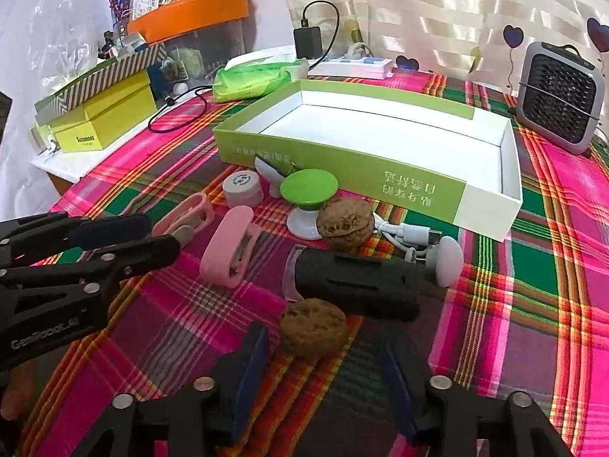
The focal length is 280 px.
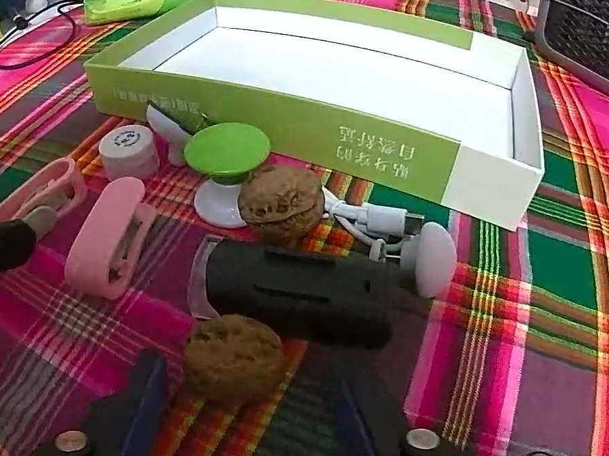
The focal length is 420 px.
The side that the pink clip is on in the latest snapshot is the left.
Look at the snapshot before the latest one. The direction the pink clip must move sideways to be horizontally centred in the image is right.
